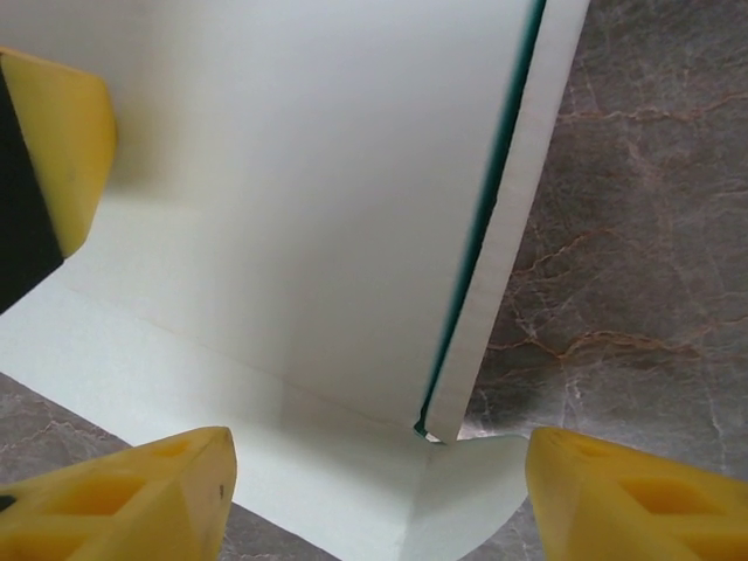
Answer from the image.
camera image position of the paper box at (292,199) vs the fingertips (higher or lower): Higher.
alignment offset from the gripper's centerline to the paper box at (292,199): 1.8 centimetres left, 4.6 centimetres up.
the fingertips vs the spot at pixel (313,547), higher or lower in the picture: Higher.
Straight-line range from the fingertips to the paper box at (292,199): 5.4 centimetres.
